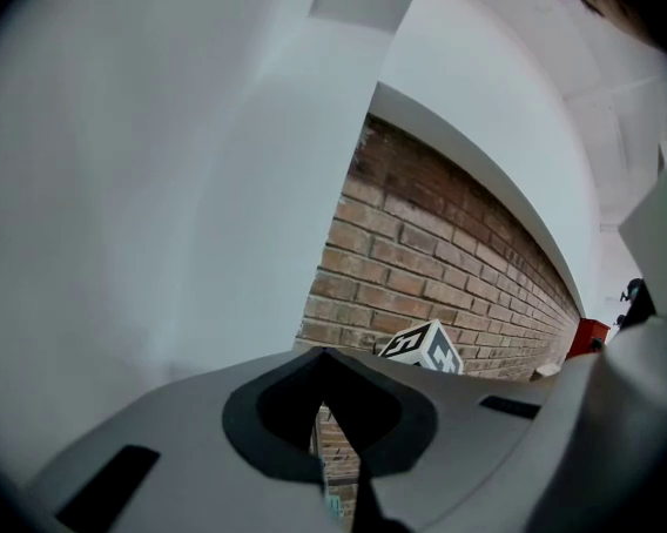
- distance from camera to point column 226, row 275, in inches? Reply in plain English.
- Point column 226, row 275 is at a depth of 6.6 in.
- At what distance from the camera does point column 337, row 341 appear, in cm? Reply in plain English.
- Point column 337, row 341 lies at roughly 42.7 cm from the camera.
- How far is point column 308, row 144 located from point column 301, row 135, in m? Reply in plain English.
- Measured in 3D, the distance from point column 308, row 144 to point column 301, row 135 is 0.014 m.
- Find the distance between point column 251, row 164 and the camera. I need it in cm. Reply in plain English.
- The depth of point column 251, row 164 is 15.7 cm.
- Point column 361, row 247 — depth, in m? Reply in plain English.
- The camera is separated from point column 361, row 247 by 0.407 m.
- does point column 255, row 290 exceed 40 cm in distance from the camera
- no
